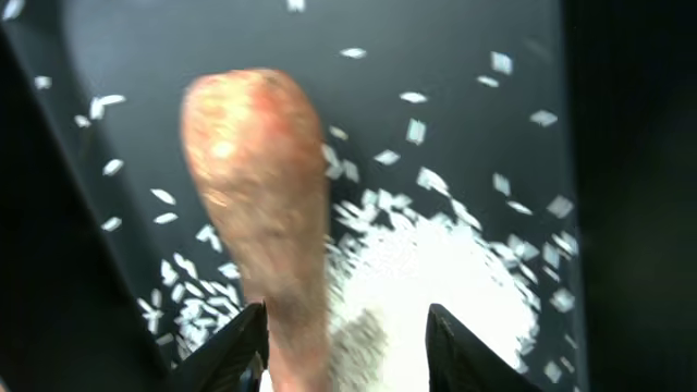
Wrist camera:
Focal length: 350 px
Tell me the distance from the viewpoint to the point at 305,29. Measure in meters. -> 0.118 meters
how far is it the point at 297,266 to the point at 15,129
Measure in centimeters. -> 9.8 centimeters
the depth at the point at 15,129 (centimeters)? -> 10.9 centimeters
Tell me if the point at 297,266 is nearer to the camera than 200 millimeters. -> Yes
